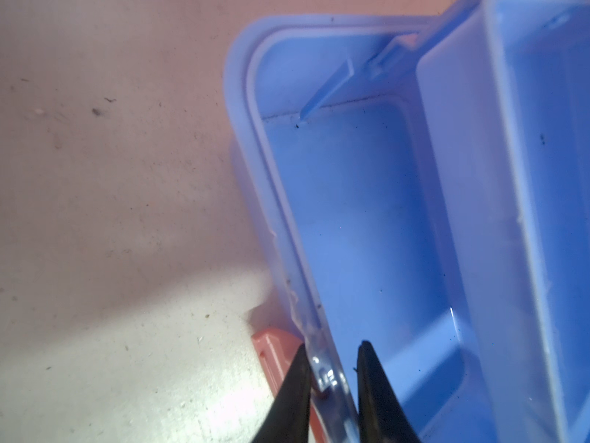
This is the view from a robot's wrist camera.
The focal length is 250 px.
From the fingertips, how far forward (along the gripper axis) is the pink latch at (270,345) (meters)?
0.028 meters
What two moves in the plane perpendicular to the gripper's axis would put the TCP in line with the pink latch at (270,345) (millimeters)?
left 31 millimeters, down 28 millimeters
